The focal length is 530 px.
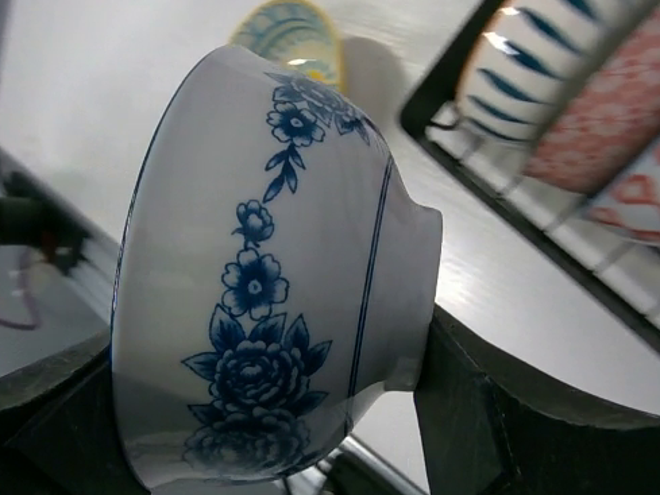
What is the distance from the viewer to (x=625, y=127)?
0.720 feet

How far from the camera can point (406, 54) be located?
1.303 ft

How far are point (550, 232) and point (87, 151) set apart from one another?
1.793 feet

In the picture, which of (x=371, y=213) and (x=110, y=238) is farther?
(x=110, y=238)

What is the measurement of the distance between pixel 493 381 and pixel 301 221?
4.3cm

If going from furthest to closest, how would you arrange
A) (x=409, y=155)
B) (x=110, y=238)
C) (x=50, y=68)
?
(x=50, y=68) > (x=110, y=238) > (x=409, y=155)

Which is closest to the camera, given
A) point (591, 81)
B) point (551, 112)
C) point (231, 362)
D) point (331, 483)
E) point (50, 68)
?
point (231, 362)

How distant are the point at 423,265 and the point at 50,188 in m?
0.699

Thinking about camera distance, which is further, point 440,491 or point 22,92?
point 22,92

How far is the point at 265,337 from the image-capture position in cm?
9.5

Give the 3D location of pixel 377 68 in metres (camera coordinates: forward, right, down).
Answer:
(0.411, 0.036, -0.139)

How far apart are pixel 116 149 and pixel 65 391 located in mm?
579

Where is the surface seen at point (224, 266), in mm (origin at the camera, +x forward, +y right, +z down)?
(93, -18, 3)

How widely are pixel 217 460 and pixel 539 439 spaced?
0.213ft

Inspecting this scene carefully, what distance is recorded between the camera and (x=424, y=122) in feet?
1.118

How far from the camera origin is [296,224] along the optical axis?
0.098 m

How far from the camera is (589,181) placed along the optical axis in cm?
24.3

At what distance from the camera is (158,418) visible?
0.096 m

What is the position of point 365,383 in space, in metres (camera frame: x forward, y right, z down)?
(0.112, 0.007, 0.029)

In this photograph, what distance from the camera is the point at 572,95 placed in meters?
0.238

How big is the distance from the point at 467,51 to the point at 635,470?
0.993 feet

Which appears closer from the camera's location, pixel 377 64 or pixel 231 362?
pixel 231 362

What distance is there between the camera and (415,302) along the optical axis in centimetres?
11.7
